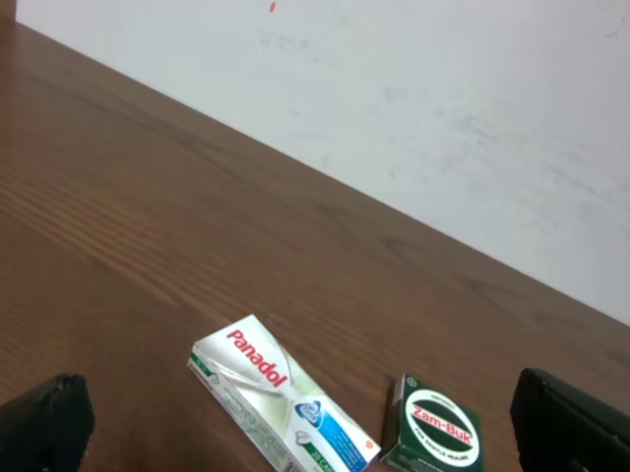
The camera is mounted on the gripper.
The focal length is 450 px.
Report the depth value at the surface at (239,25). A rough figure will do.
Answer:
0.55 m
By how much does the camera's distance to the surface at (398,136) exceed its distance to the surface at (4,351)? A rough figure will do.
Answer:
0.32 m
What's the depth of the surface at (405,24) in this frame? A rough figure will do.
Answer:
0.51 m
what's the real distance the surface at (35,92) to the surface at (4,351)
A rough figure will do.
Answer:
0.36 m
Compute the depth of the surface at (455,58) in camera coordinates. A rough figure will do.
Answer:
0.51 m
